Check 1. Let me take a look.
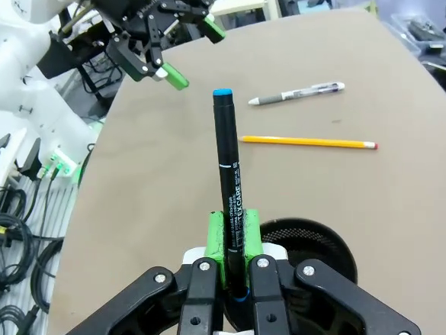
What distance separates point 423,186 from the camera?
24.4 cm

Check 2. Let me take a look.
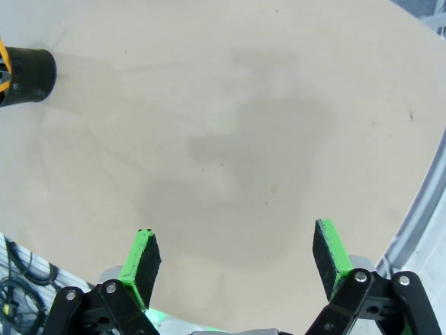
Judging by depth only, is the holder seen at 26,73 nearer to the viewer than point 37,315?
yes

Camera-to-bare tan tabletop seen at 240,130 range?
34.4 cm

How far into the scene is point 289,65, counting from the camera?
32.0 cm

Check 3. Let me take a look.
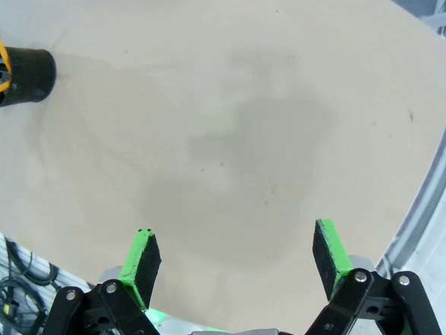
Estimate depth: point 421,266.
107.3 cm

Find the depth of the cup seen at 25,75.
26.6 cm

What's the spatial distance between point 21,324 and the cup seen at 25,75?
83.5 cm

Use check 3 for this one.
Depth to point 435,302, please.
90.1 cm

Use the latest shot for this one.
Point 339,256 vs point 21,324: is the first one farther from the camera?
no

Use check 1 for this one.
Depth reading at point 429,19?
161.9 cm

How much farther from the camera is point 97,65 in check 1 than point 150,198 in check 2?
241.4 cm

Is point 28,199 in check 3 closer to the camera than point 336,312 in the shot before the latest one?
no

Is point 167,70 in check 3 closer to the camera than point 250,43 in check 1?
yes

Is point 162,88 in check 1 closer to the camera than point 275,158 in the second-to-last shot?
no

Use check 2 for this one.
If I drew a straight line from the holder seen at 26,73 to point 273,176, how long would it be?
34.6 cm

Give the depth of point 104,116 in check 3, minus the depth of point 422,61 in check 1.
-110.5 cm

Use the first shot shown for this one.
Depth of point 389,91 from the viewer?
33.9 cm

